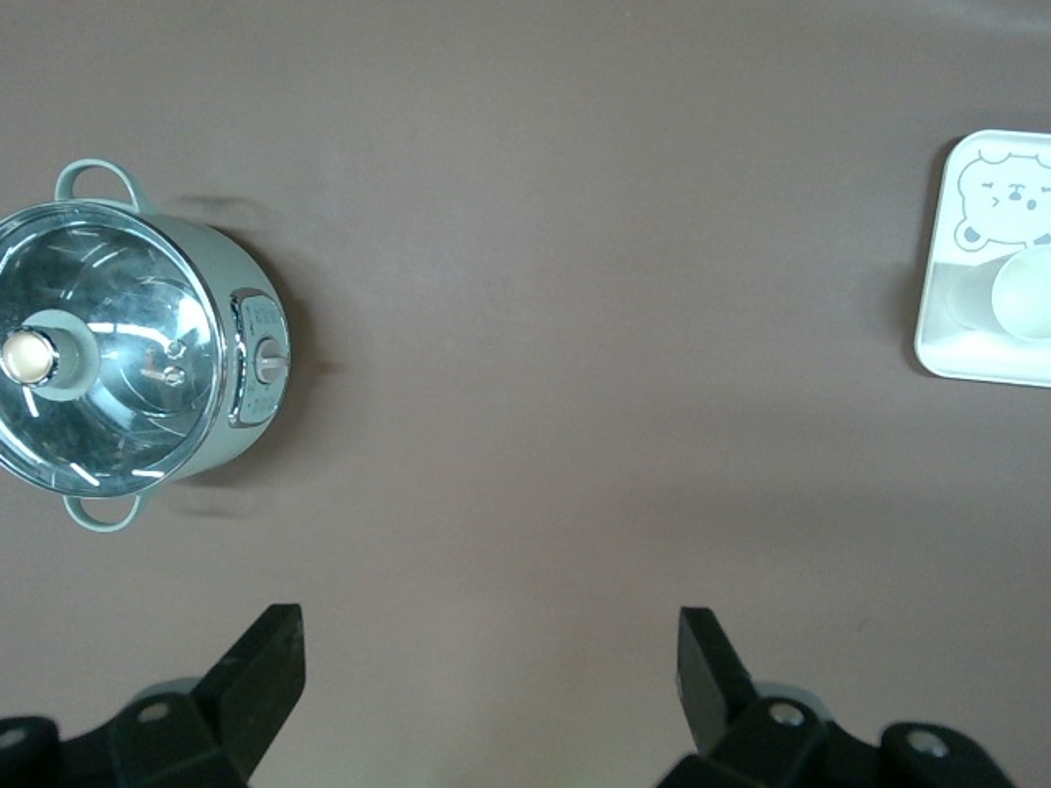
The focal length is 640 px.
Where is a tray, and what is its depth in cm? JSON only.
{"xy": [948, 339], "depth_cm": 58.0}
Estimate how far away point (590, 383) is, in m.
0.621
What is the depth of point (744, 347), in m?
0.606
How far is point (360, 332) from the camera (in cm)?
63.1
